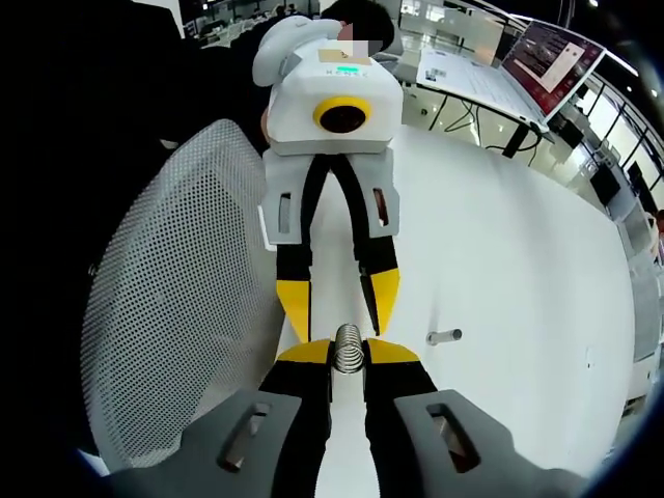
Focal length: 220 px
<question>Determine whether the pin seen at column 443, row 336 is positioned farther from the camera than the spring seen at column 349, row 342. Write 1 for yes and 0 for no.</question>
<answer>1</answer>
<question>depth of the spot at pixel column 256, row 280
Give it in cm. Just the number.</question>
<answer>23.2</answer>
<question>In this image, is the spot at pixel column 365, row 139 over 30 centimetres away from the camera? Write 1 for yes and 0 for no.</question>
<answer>0</answer>
